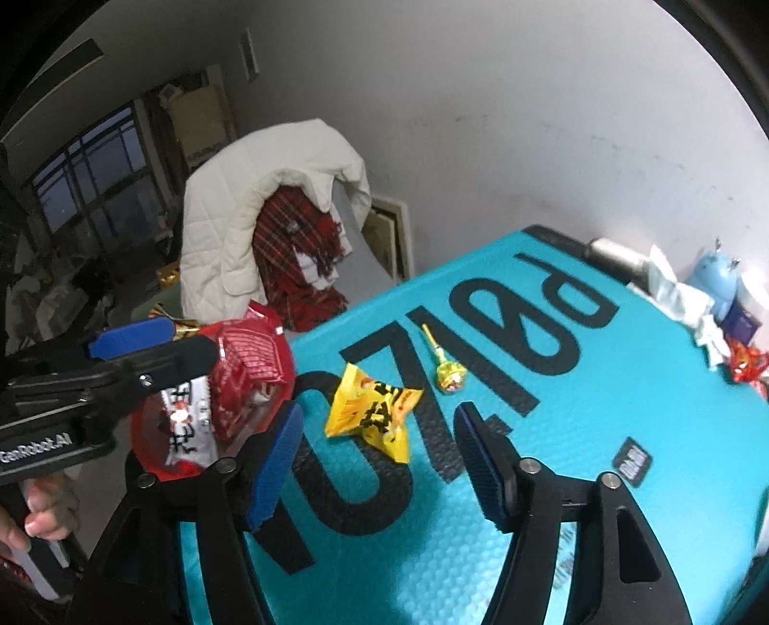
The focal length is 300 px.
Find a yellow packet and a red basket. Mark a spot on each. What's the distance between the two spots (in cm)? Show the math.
Yellow packet: pixel (375, 413), depth: about 20.6 cm
Red basket: pixel (144, 432), depth: about 19.7 cm
Difference across the image: about 21.5 cm
Depth difference = 20.6 - 19.7 = 0.9 cm
Total distance = sqrt(difference across the image^2 + depth difference^2) = sqrt(21.5^2 + 0.9^2) = 21.5 cm
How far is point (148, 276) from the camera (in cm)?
260.8
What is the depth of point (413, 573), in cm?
14.7
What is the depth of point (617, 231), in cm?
35.6
